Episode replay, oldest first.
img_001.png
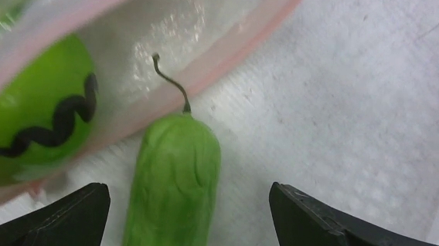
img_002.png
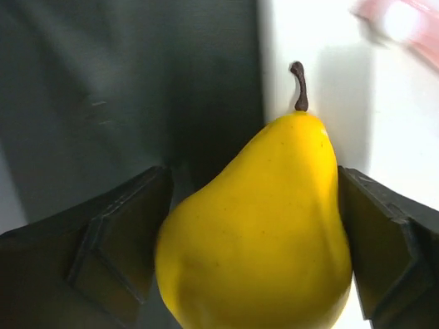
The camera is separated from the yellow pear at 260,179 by 12.0 cm.
